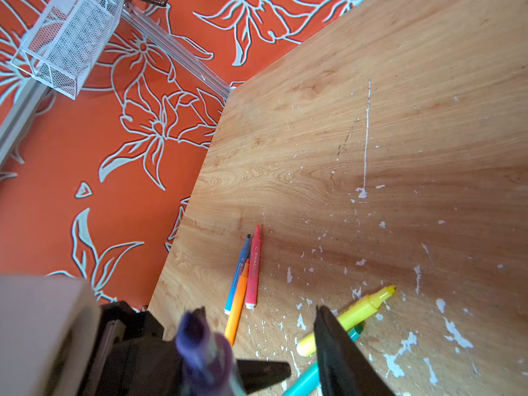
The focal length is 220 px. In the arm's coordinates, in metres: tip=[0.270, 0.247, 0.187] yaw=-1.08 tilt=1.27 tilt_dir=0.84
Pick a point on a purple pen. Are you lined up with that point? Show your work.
Purple pen: at (210, 370)
Going straight down, the gripper lands at: (258, 318)
Offset right in the picture ~ 0.006 m, ignoring height (the point only appears left of the landing spot because of the viewpoint)
Offset up in the picture ~ -0.017 m
Picture right, in the arm's axes = (cos(yaw), sin(yaw)) = (cos(-1.08), sin(-1.08)) = (0.471, -0.882)
Picture up, in the arm's axes = (-sin(yaw), cos(yaw)) = (0.882, 0.471)
Move = offset right * picture right + offset up * picture up = 0.006 * (0.471, -0.882) + (-0.017) * (0.882, 0.471) = (-0.012, -0.013) m
Target = tip + move = (0.270, 0.247) + (-0.012, -0.013) = (0.258, 0.234) m
Distance to move = sqrt((-0.012)**2 + (-0.013)**2) = 0.018 m
Lined up (within 0.02 m)? 0.018 < 0.02, so yes
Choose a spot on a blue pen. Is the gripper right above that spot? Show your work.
Blue pen: at (245, 253)
Going straight down, the gripper lands at: (258, 318)
Offset right in the picture ~ -0.206 m
Offset up in the picture ~ 0.135 m
Picture right, in the arm's axes = (cos(yaw), sin(yaw)) = (cos(-1.08), sin(-1.08)) = (0.471, -0.882)
Picture up, in the arm's axes = (-sin(yaw), cos(yaw)) = (0.882, 0.471)
Move = offset right * picture right + offset up * picture up = -0.206 * (0.471, -0.882) + 0.135 * (0.882, 0.471) = (0.022, 0.245) m
Target = tip + move = (0.270, 0.247) + (0.022, 0.245) = (0.292, 0.492) m
Distance to move = sqrt(0.022**2 + 0.245**2) = 0.246 m
Lined up (within 0.02 m)? 0.246 >= 0.02, so no
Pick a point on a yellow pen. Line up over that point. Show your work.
Yellow pen: at (364, 308)
Going straight down, the gripper lands at: (258, 318)
Offset right in the picture ~ -0.025 m, ignoring height (the point only appears right of the landing spot because of the viewpoint)
Offset up in the picture ~ 0.027 m
Picture right, in the arm's axes = (cos(yaw), sin(yaw)) = (cos(-1.08), sin(-1.08)) = (0.471, -0.882)
Picture up, in the arm's axes = (-sin(yaw), cos(yaw)) = (0.882, 0.471)
Move = offset right * picture right + offset up * picture up = -0.025 * (0.471, -0.882) + 0.027 * (0.882, 0.471) = (0.012, 0.035) m
Target = tip + move = (0.270, 0.247) + (0.012, 0.035) = (0.282, 0.282) m
Distance to move = sqrt(0.012**2 + 0.035**2) = 0.037 m
Lined up before moving (within 0.02 m)? 0.037 >= 0.02, so no
